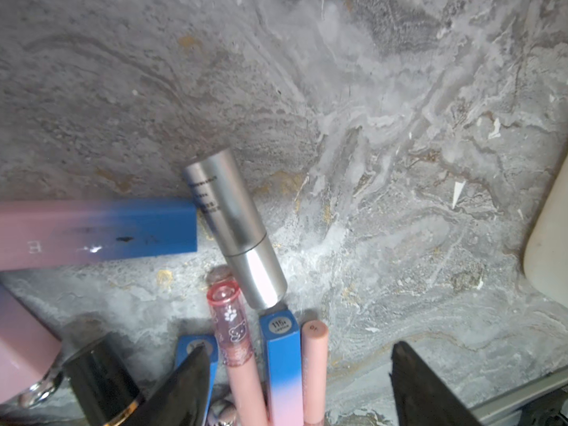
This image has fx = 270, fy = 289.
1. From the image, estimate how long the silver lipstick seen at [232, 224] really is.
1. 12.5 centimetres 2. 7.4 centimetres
2
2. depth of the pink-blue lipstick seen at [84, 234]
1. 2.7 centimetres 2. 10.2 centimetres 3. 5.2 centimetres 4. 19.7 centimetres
2
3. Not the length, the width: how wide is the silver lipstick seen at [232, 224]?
2.2 centimetres.
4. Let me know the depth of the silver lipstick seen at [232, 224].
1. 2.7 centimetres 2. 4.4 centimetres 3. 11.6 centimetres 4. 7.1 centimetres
3
